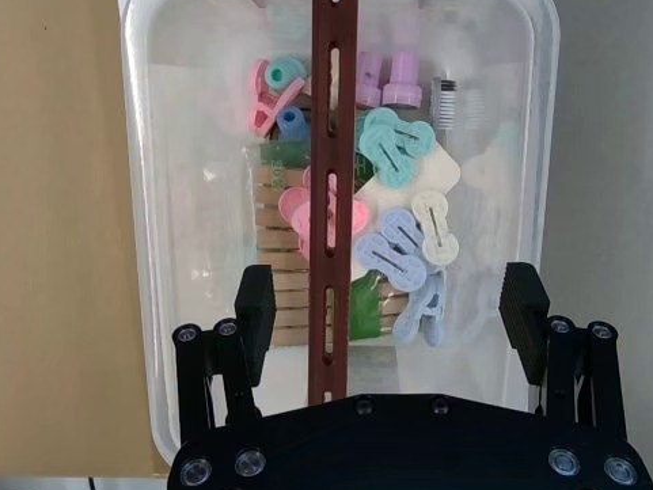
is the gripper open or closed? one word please open
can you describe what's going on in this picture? a black robot gripper is hovering over a translucent plastic bin holding pastel clips, a clear packet of wooden-looking pieces and a few other small items. a long reddish-brown bar with slots runs across the view above the bin. there's a tan surface on the left and a grey one on the right.
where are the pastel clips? the pastel clips are in the translucent plastic bin.
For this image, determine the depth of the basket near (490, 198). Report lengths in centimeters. approx. 38.9 cm
